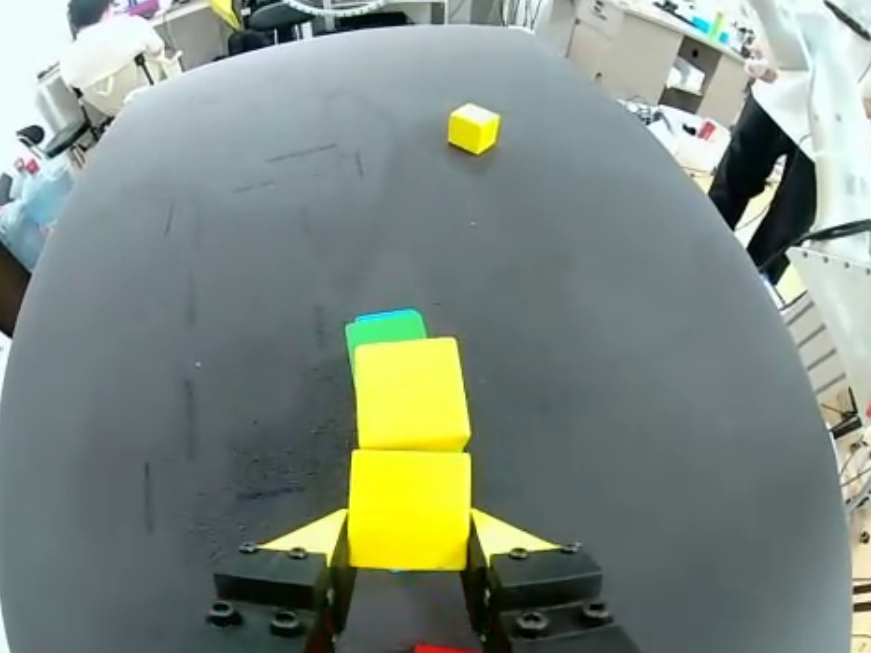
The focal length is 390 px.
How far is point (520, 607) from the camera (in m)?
0.068
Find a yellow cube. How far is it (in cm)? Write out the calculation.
Position in the image: (408, 507)
Edge pixels: (348, 509), (470, 512)
Apparent size = √((470 - 348)² + (512 - 509)²) = 122 px
Actual size ≈ 3.2 cm
Distance from the camera = focal length · actual size / apparent size = 390 · 3.2 / 122 = 10.2 cm
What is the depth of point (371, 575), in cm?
16.6
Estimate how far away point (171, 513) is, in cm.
17.4
